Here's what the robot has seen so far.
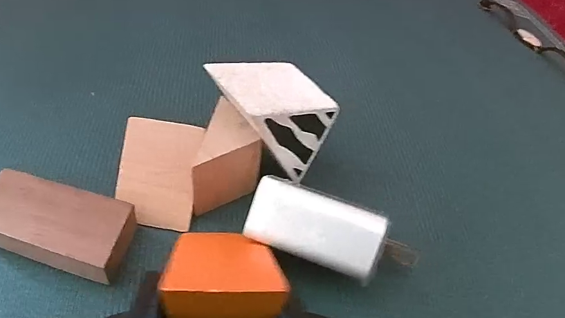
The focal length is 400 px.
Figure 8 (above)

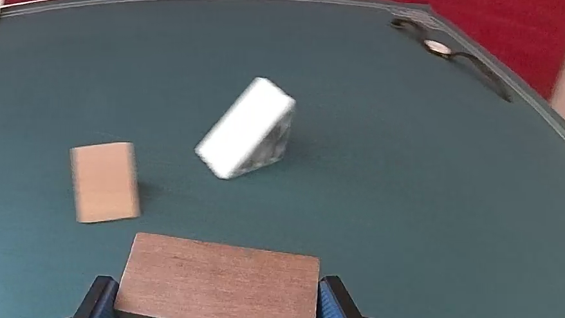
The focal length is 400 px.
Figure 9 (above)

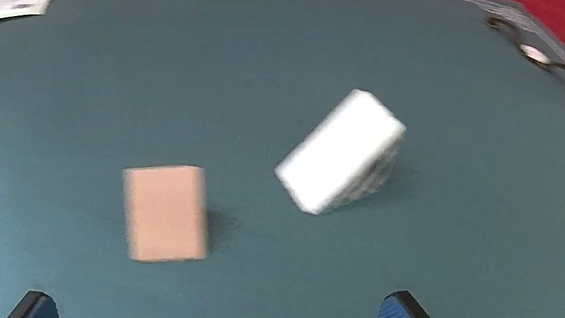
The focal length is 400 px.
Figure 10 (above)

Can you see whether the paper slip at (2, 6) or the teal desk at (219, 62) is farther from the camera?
the paper slip
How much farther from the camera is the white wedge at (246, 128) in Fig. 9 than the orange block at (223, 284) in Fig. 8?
5.0 inches
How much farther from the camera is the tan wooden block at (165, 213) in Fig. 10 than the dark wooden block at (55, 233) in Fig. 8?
1.5 inches
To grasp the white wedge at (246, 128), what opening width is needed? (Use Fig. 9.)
1.7 inches
